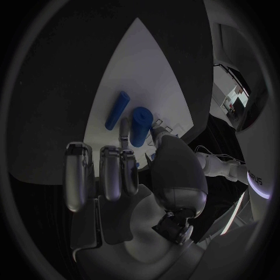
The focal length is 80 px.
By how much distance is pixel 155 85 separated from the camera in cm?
10.8

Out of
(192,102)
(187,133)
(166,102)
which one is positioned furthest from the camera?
(187,133)

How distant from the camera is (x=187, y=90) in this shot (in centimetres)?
14.0

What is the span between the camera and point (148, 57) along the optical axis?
2.96 inches

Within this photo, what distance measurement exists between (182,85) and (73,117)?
0.195 meters

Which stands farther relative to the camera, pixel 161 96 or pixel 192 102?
pixel 192 102

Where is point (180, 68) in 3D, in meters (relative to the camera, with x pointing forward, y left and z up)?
(0.098, -0.070, 0.093)

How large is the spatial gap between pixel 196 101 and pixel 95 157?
31.1 cm

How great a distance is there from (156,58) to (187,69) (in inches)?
2.86

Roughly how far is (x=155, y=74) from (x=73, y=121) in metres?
0.135

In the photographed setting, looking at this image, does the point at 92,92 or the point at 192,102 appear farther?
the point at 192,102

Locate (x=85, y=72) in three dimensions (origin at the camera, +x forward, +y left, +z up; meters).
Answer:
(0.063, 0.058, 0.059)

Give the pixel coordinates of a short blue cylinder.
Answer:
[140, 125]

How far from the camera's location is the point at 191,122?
278 millimetres

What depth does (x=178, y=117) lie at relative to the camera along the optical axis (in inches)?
7.93

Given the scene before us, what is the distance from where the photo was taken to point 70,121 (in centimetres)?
9.4

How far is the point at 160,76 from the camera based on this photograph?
9.9 centimetres

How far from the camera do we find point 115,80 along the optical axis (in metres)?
0.083
